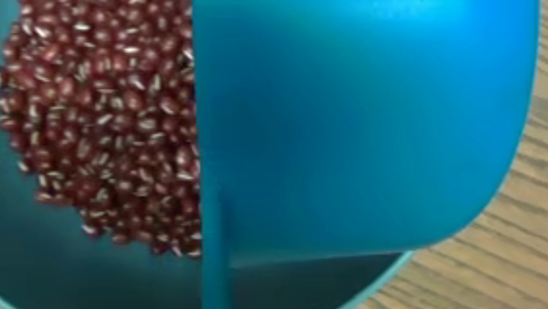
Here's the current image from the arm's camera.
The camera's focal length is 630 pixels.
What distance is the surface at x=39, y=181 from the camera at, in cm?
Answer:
20.7 centimetres.
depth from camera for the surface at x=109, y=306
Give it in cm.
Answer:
18.4 centimetres.
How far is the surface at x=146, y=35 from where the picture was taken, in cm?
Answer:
21.0 centimetres.
